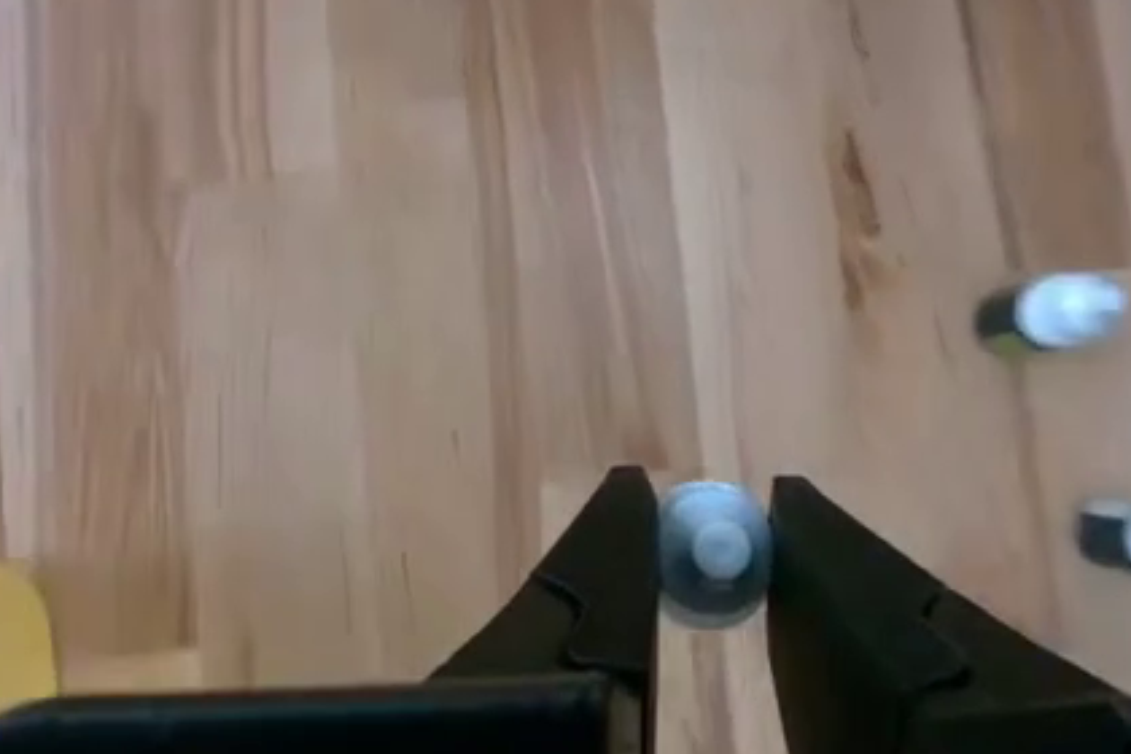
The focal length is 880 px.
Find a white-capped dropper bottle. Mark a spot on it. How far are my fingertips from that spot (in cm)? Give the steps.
Where the fingertips would meet: at (736, 524), depth ≈ 11.0 cm
White-capped dropper bottle: at (717, 547), depth ≈ 9.2 cm
Ahead = object depth - fingertip depth = 9.2 - 11.0 = -1.8 cm
Right of the fingertips ≈ -0.4 cm
Down from the fingertips ≈ -0.1 cm
Straight-line distance = sqrt(ahead^2 + right^2 + down^2) = sqrt((-1.8)^2 + (-0.4)^2 + (-0.1)^2) = 1.8 cm
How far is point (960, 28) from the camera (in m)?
0.250
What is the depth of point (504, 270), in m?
0.231
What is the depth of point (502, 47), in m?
0.235
